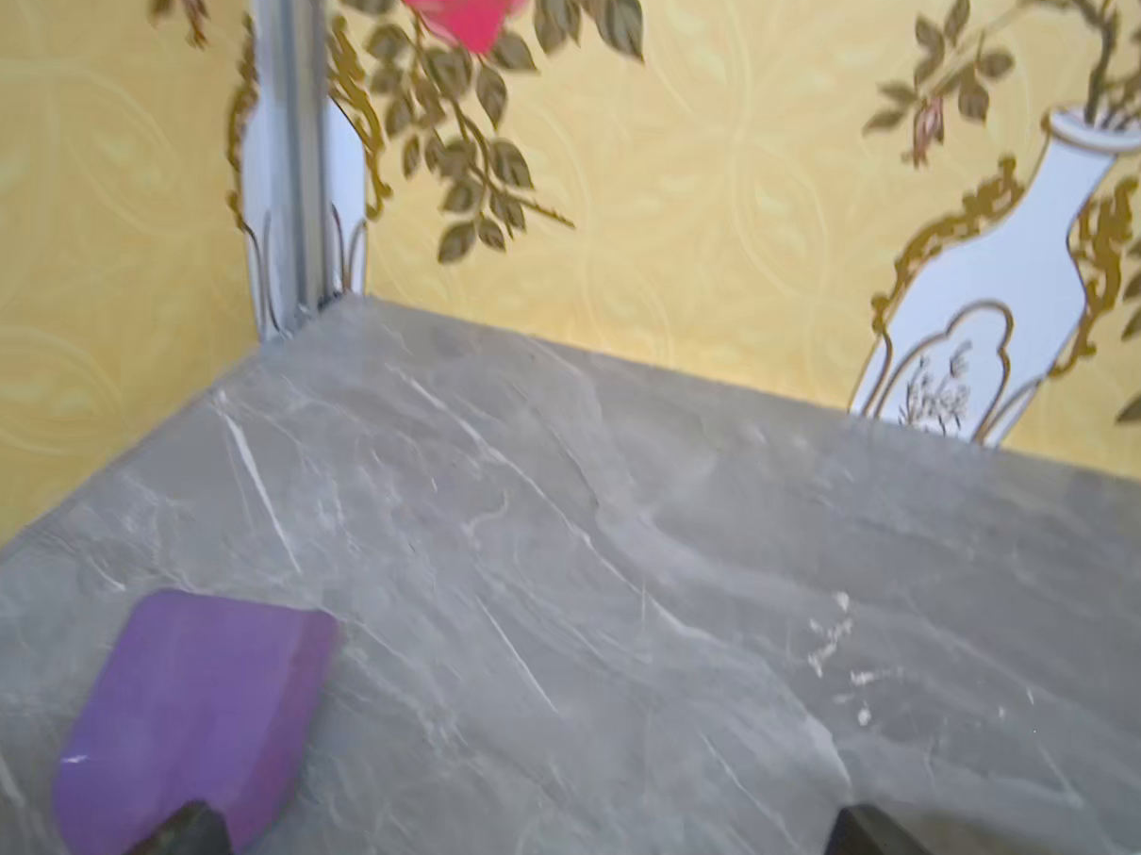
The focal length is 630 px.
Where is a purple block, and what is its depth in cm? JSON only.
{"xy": [194, 717], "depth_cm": 21.2}
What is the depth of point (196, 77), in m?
0.394
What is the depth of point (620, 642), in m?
0.280
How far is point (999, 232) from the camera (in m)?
0.448
